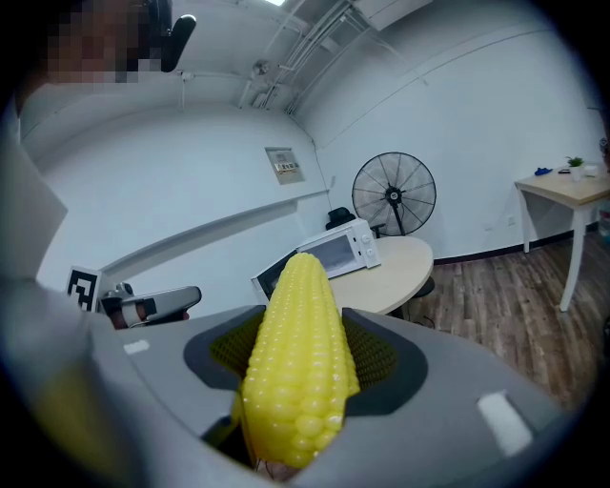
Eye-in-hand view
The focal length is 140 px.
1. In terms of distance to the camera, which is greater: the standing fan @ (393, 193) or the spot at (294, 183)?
The spot at (294, 183) is deeper.
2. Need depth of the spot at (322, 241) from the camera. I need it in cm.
Estimated at 78.8 cm.
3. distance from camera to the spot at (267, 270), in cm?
It's about 57.2 cm away.
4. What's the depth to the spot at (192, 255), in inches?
Estimated at 44.8 in.
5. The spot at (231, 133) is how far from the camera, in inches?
Approximately 53.8 in.
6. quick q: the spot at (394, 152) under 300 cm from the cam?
yes
